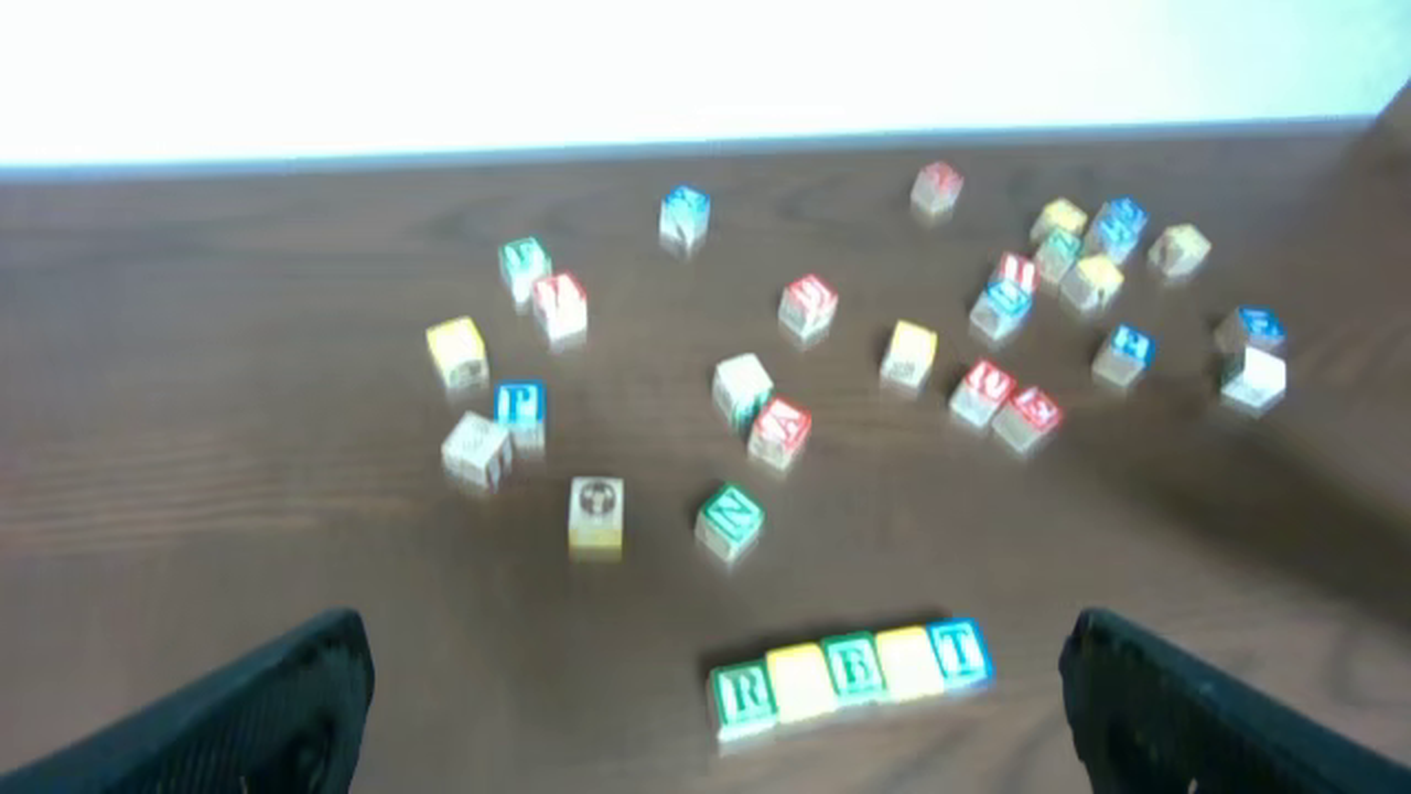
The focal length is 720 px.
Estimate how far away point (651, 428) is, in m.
0.481
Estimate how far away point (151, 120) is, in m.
0.552
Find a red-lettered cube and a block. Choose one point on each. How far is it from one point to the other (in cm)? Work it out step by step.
Red-lettered cube: pixel (781, 422), depth: about 45.8 cm
Block: pixel (733, 514), depth: about 41.7 cm
Offset in the image plane: about 6.1 cm
Depth offset = 45.8 - 41.7 = 4.1 cm
Straight-line distance = sqrt(offset in the image plane^2 + depth offset^2) = sqrt(6.1^2 + 4.1^2) = 7.3 cm
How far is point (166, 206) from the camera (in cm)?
54.9
